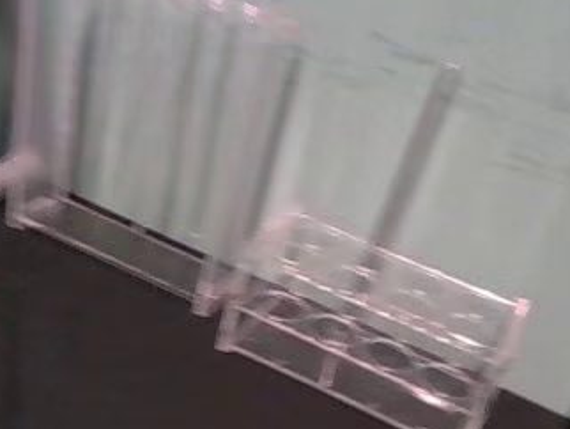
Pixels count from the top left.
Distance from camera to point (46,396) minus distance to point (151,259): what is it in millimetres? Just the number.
-138
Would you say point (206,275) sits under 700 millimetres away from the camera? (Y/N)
Y
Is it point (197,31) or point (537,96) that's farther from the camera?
point (197,31)
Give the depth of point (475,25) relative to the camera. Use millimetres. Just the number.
399
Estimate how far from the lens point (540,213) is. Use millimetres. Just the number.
413
